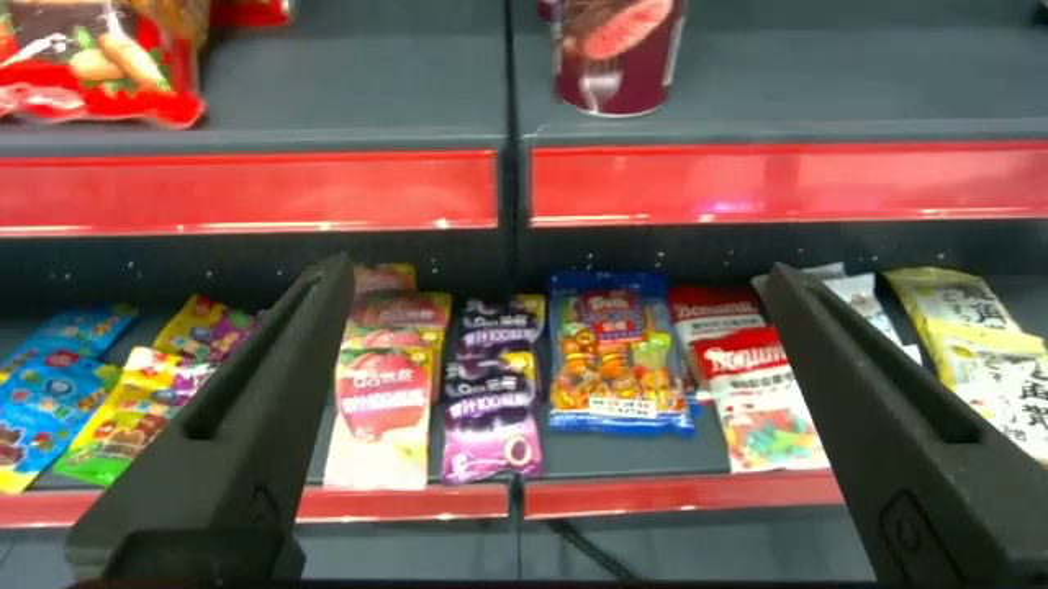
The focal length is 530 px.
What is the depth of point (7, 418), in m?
0.596
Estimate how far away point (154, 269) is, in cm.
70.4
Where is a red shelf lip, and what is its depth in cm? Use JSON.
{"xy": [791, 182], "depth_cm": 26.9}
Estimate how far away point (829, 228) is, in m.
0.719
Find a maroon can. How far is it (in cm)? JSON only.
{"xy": [616, 33], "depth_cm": 25.0}
